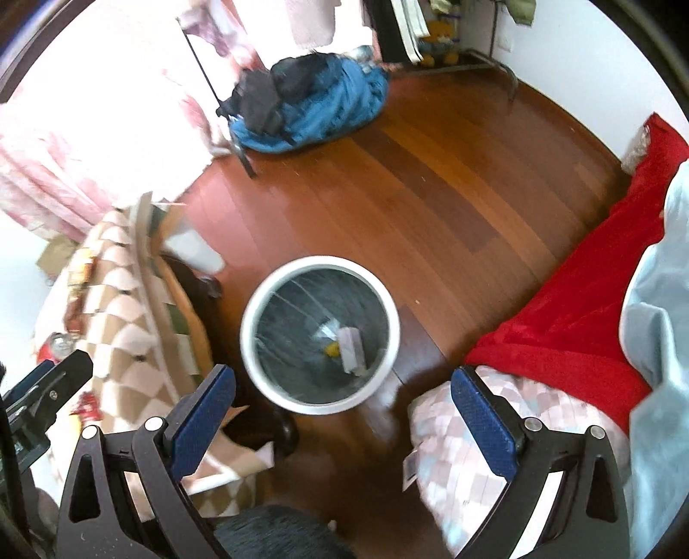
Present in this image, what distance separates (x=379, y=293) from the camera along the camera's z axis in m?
0.40

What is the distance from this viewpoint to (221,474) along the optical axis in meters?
0.23

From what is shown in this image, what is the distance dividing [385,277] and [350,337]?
0.628ft

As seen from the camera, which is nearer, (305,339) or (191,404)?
(191,404)

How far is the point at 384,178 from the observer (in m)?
0.80

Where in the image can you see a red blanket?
(581, 296)

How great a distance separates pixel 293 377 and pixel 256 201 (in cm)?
64.3

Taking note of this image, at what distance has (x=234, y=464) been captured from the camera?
0.834 feet

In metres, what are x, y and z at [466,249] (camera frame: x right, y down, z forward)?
(0.344, -0.117, 0.675)

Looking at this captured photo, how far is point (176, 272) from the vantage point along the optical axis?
0.60 m

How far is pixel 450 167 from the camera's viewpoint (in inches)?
30.40

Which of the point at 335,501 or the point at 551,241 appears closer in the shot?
the point at 335,501

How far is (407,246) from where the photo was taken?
0.71m

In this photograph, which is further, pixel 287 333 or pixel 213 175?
pixel 213 175

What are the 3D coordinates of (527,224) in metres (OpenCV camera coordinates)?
(0.581, -0.211, 0.664)

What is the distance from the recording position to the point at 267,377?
0.40m

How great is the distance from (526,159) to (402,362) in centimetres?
88.7

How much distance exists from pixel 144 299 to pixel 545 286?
79.9cm
